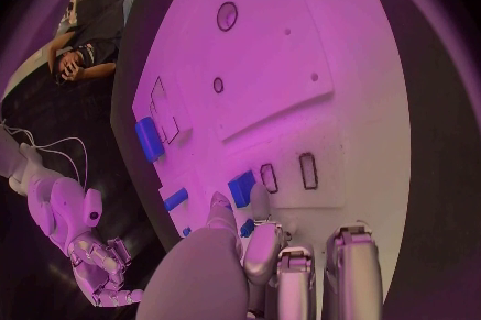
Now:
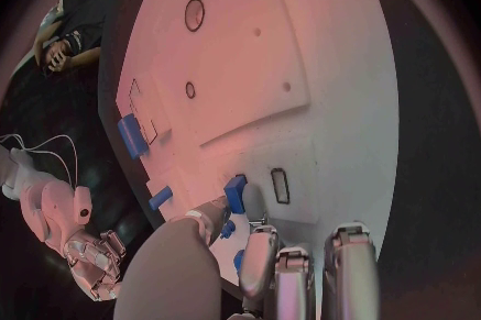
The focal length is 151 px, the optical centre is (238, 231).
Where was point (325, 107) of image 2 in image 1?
[346, 95]
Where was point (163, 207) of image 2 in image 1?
[176, 210]
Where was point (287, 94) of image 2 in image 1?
[315, 83]
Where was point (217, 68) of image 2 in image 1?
[247, 63]
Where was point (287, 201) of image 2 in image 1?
[315, 186]
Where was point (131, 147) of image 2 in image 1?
[147, 150]
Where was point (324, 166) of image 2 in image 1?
[348, 149]
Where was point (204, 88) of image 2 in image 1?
[233, 83]
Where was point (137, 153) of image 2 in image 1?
[152, 155]
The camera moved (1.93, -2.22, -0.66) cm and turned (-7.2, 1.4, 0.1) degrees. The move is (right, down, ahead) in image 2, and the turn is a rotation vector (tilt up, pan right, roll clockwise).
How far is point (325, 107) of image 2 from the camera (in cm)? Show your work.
Match in image 1: (346, 95)
Lens distortion: too large to triangulate
Depth by eye ≈ 6.5 cm
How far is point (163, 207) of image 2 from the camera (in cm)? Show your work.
Match in image 1: (176, 210)
Lens distortion: too large to triangulate
Depth by eye ≈ 25.7 cm
